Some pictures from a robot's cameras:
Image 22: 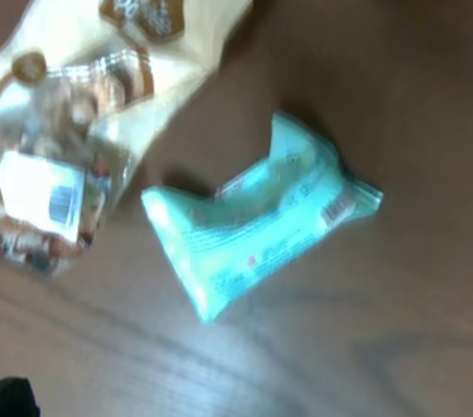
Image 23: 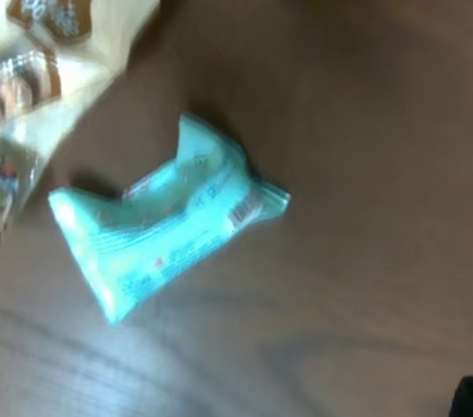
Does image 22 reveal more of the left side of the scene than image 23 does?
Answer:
Yes
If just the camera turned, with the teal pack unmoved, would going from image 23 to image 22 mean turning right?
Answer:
No
